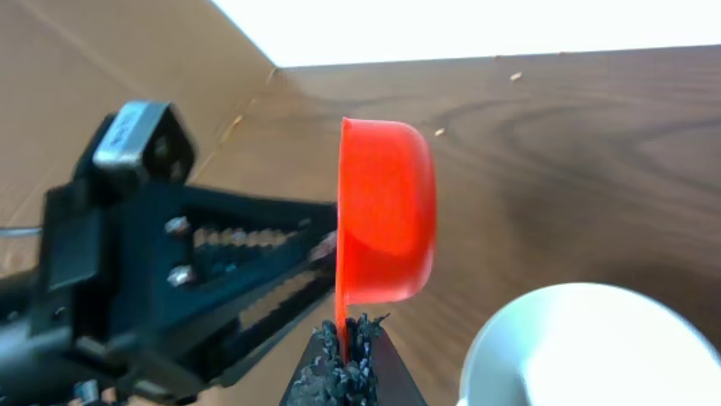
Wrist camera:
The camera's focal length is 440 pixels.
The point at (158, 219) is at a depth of 15.5 cm.
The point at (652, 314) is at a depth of 22.1 cm.
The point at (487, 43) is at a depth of 50.7 cm.
